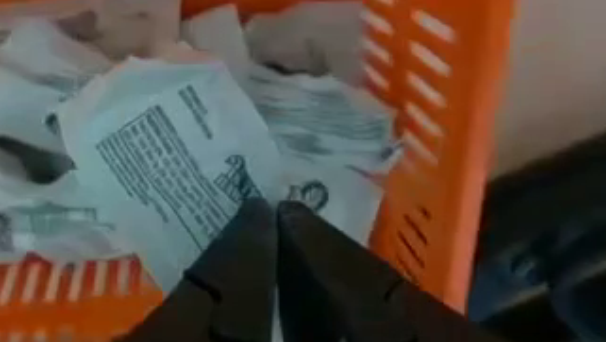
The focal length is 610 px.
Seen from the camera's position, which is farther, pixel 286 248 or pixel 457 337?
pixel 286 248

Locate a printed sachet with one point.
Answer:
(167, 167)

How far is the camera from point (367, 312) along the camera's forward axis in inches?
2.73

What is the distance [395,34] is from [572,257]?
0.090 meters

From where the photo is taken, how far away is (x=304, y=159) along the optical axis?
14.7cm

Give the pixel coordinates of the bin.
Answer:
[438, 61]

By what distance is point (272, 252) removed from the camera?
0.085m

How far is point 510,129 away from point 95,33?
11.8 cm

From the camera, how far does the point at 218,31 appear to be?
0.461 feet

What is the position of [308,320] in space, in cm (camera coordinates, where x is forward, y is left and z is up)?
(8.4, 0.0, -2.0)

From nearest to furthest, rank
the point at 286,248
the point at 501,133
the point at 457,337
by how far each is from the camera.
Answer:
the point at 457,337, the point at 286,248, the point at 501,133

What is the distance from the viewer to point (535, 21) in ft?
0.548

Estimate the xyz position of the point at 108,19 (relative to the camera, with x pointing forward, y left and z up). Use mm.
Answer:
(136, 46, 35)

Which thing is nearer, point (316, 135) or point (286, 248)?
point (286, 248)

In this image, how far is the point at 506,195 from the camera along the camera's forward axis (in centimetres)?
18.7

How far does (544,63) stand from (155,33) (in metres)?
0.105

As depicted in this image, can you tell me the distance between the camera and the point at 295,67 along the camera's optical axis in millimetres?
153

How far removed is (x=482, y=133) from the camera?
0.389ft
